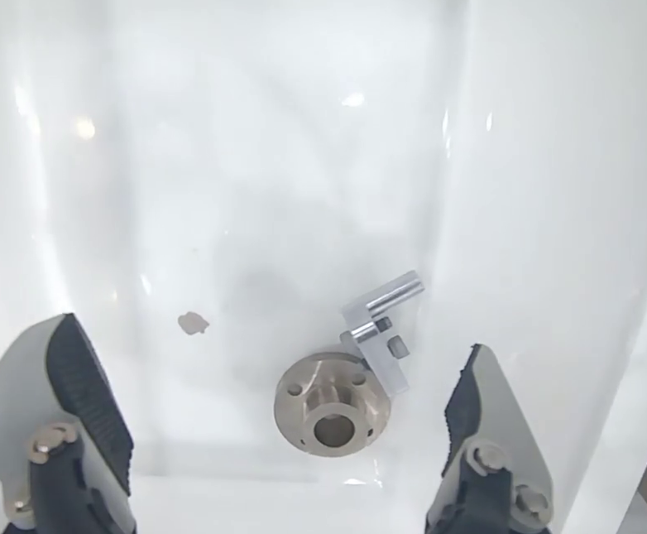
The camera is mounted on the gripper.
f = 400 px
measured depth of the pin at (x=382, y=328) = 0.18 metres
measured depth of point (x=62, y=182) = 0.15 metres
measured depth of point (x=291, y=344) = 0.18 metres
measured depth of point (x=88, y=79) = 0.15 metres
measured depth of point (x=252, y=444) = 0.19 metres
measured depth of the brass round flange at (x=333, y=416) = 0.17 metres
